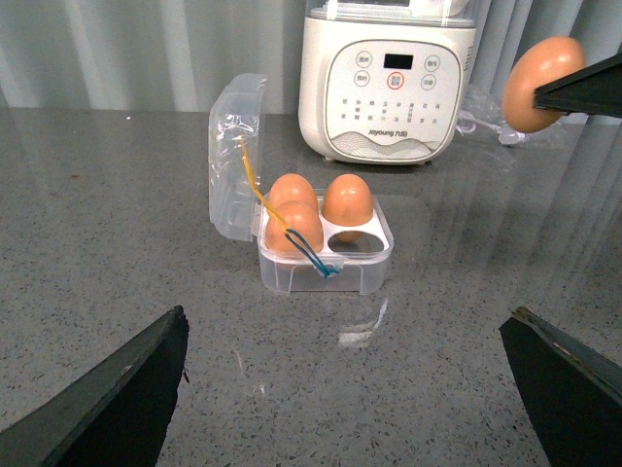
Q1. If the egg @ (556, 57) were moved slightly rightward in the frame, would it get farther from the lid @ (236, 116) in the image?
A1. yes

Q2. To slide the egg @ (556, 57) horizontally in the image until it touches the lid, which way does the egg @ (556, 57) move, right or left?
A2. left

